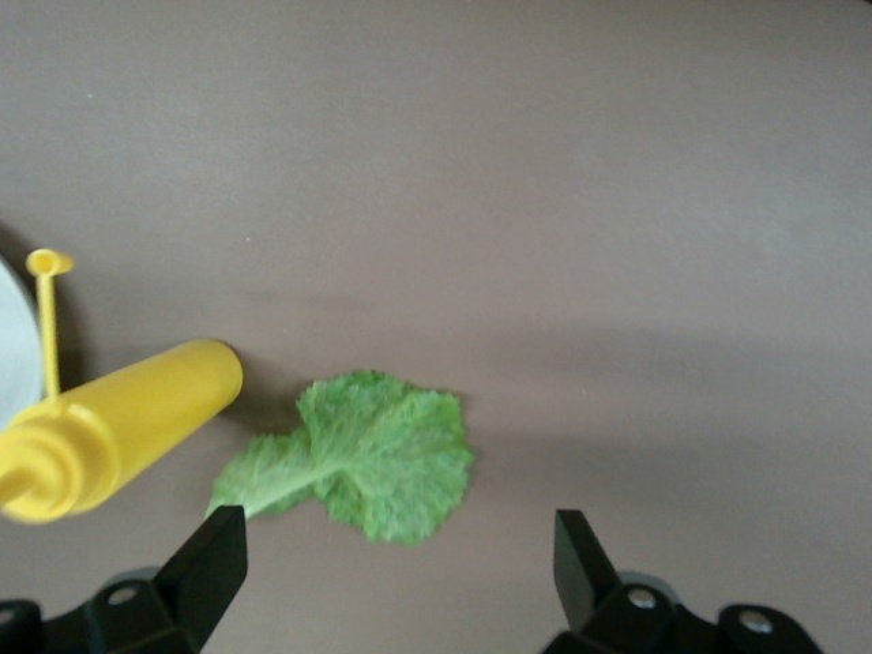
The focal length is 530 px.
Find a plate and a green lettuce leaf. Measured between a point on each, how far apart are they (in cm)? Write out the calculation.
Plate: pixel (19, 330), depth ≈ 32.4 cm
Green lettuce leaf: pixel (379, 450), depth ≈ 32.8 cm
Offset in the image plane ≈ 23.6 cm
Depth offset = 32.8 - 32.4 = 0.4 cm
Distance = √(offset in the image plane² + depth offset²) = √(23.6² + 0.4²) = 23.6 cm
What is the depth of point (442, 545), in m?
0.360
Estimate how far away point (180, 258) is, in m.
0.329
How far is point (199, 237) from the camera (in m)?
0.327
